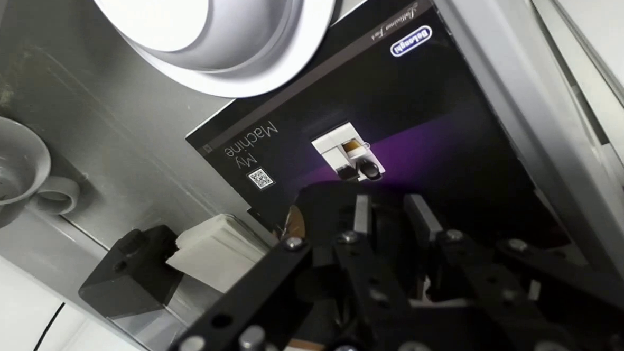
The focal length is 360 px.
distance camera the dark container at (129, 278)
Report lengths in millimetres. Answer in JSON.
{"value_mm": 345}
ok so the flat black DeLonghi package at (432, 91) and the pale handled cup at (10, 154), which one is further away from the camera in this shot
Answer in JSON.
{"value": "pale handled cup"}
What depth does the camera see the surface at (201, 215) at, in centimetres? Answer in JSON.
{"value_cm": 36.7}
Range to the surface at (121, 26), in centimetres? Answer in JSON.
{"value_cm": 18.9}
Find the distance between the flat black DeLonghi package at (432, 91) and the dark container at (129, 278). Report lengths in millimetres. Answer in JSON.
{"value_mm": 315}
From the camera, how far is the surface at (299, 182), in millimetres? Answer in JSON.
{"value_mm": 287}
